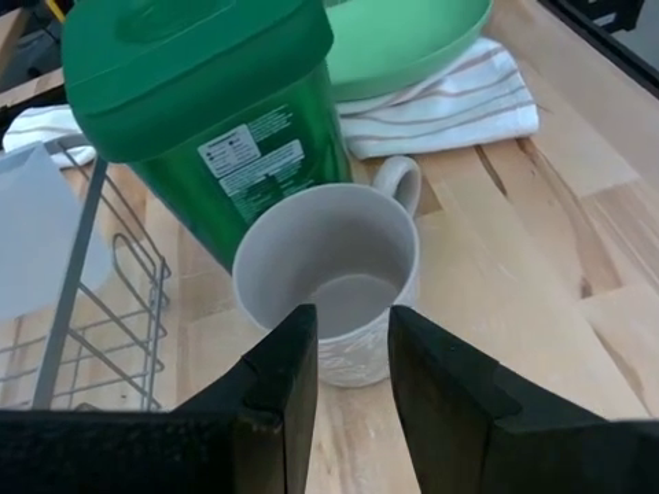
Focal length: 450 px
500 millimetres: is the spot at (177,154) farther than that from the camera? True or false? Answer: false
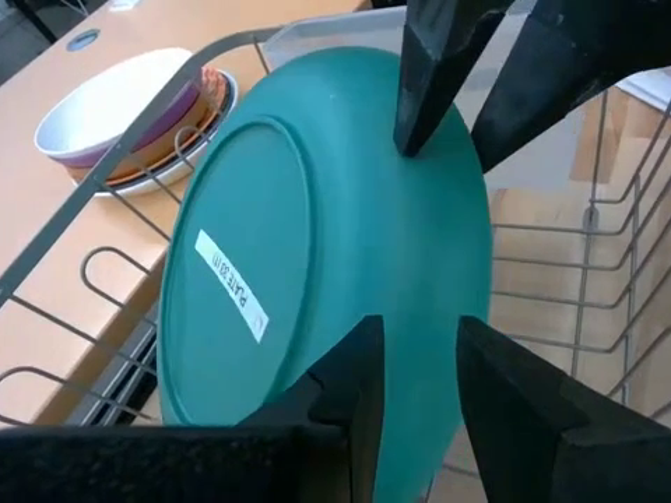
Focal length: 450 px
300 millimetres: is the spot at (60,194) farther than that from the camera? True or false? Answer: true
